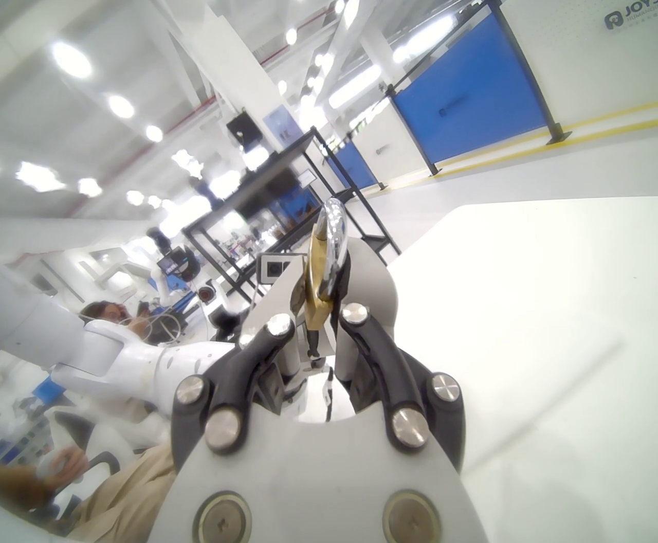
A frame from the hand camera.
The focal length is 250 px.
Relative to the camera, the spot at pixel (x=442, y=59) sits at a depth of 198.7 cm.
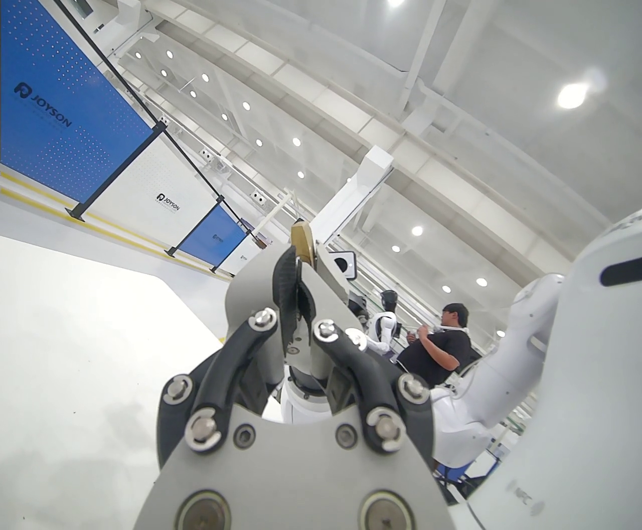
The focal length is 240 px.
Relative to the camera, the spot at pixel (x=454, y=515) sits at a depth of 20.3 cm.
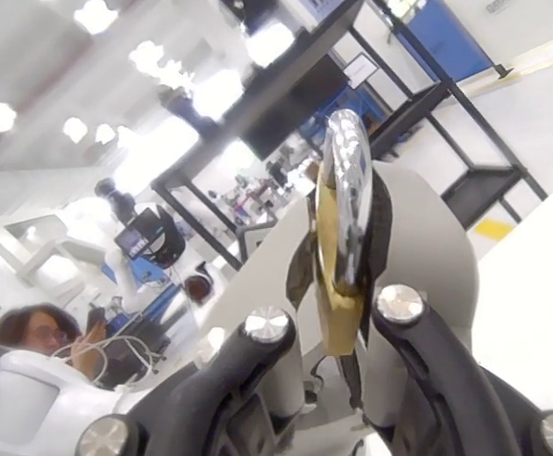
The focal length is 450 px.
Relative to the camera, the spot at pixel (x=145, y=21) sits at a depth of 482.5 cm.
